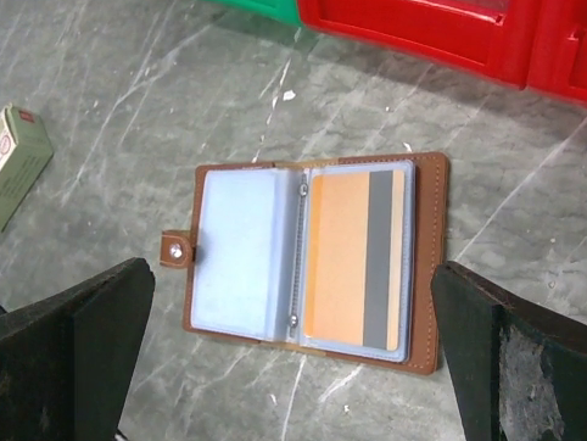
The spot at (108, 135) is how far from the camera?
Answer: 15.4 in
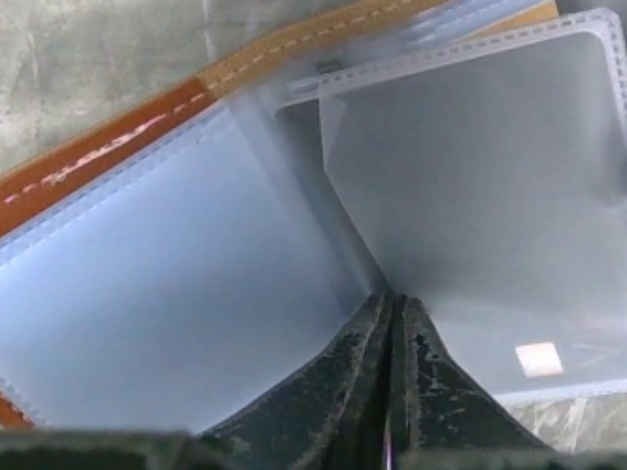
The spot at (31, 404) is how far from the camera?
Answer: 5.4 in
